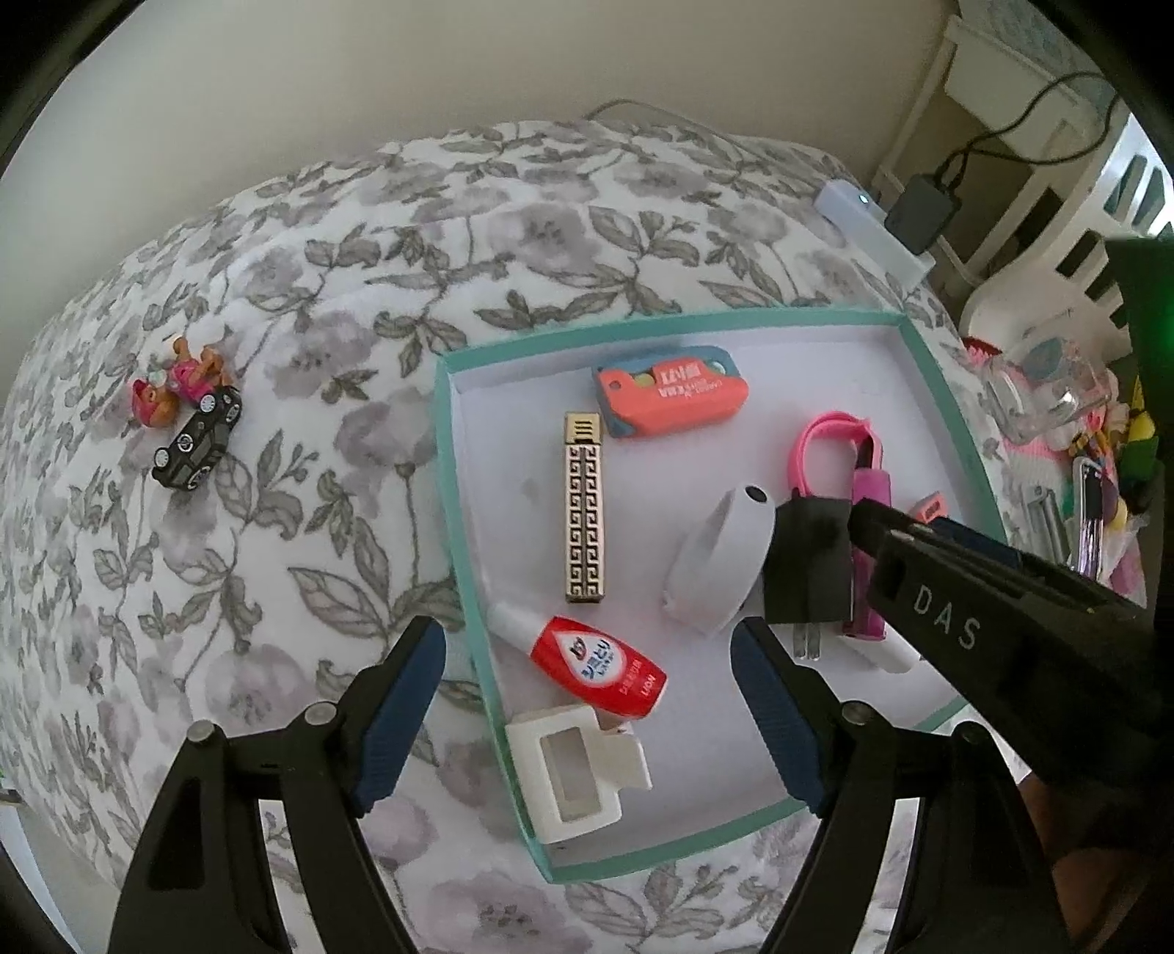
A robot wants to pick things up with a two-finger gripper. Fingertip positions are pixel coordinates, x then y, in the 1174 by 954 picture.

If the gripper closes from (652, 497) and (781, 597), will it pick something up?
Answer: Yes

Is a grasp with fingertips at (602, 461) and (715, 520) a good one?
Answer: No

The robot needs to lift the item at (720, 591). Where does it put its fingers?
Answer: [[676, 515], [743, 621]]

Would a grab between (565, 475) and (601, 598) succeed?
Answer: No

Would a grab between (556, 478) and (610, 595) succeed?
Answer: No

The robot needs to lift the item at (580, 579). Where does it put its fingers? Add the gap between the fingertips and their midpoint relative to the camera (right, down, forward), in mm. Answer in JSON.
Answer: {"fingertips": [[541, 511], [623, 512]], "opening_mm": 36, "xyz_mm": [-1, 3, 196]}

